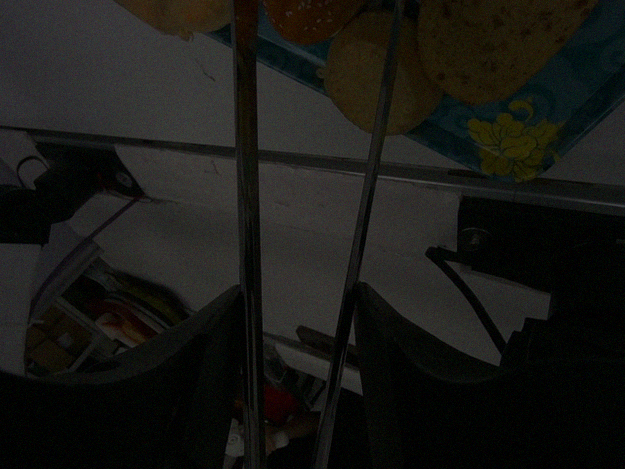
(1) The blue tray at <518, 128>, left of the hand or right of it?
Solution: Right
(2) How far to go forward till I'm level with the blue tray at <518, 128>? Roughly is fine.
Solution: 4 inches
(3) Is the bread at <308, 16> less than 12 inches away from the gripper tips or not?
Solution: Yes
